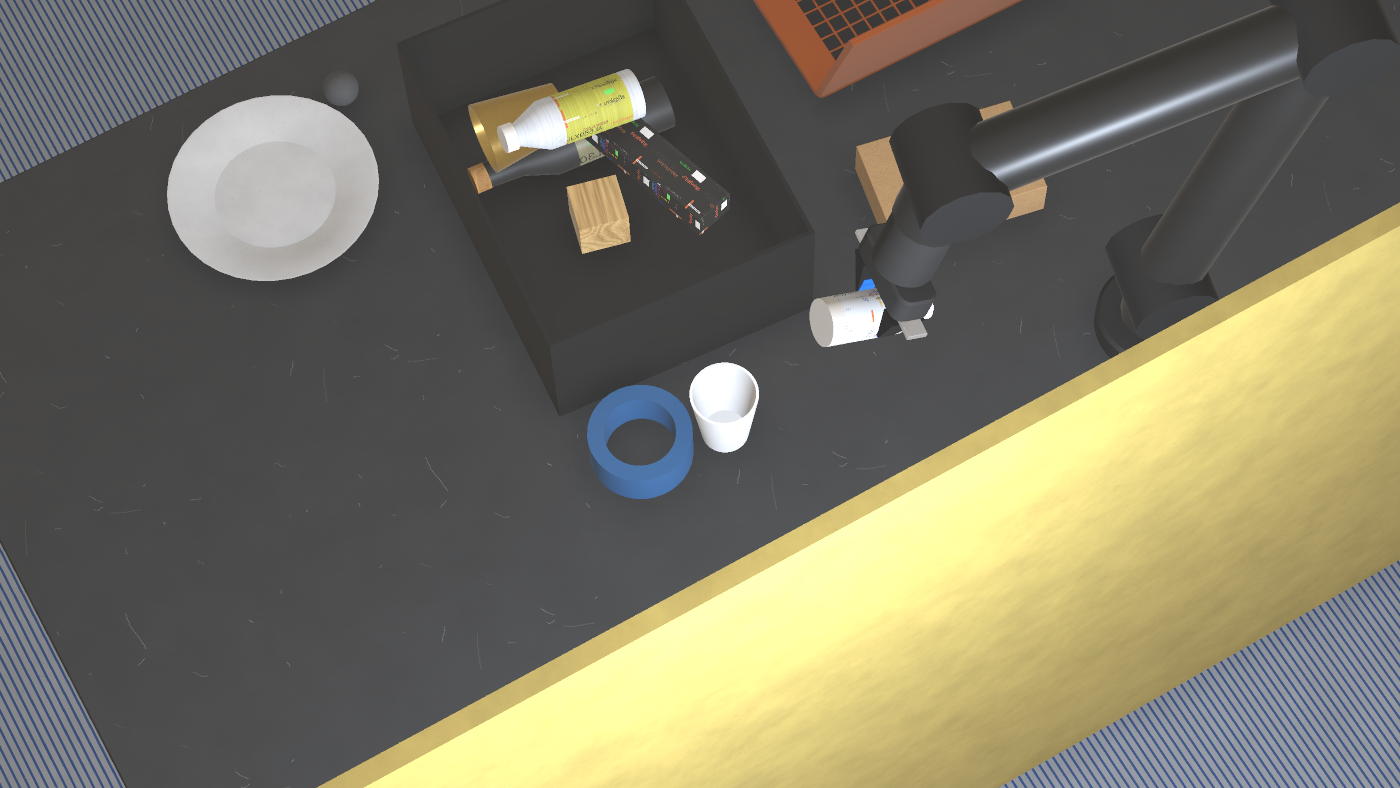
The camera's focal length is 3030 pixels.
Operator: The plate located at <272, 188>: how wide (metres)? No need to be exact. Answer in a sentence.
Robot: That'd be about 0.2 meters.
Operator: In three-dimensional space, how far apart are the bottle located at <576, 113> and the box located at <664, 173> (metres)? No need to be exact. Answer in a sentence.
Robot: It comes to 0.1 meters.
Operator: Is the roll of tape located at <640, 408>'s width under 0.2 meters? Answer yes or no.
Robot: yes
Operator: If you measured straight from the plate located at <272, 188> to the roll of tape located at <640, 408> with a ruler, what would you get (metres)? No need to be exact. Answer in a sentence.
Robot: My estimate is 0.5 meters.
